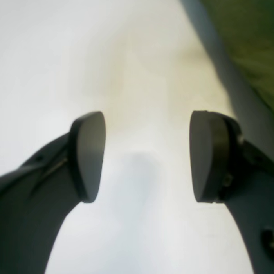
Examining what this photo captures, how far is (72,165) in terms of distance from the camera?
0.270 ft

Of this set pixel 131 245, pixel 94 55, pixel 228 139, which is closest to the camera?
pixel 228 139

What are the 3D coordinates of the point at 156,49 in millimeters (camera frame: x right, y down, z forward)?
(17, -70, 170)

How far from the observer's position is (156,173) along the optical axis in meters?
0.14

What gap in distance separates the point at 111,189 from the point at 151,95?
74mm

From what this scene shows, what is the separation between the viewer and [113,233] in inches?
5.43

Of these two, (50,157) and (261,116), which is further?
(261,116)

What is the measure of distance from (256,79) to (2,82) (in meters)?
0.19

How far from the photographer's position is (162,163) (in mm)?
147

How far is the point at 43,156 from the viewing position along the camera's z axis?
8.1 centimetres

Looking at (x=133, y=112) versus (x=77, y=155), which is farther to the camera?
(x=133, y=112)

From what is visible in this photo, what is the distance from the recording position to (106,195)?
14.5cm

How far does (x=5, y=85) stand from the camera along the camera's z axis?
172 mm

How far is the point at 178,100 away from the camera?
158 mm

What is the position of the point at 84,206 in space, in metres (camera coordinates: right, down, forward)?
(-0.035, 0.046, 0.144)

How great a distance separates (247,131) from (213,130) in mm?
87

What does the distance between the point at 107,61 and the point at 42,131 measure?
7.3cm

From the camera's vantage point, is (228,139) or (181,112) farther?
(181,112)

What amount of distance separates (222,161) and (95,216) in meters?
0.10

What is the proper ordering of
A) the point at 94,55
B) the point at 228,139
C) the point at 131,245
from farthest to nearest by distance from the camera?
1. the point at 94,55
2. the point at 131,245
3. the point at 228,139

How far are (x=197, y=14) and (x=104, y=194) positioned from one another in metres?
0.16

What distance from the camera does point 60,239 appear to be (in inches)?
5.51

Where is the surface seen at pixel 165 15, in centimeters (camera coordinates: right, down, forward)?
(2.4, -10.2, 17.8)
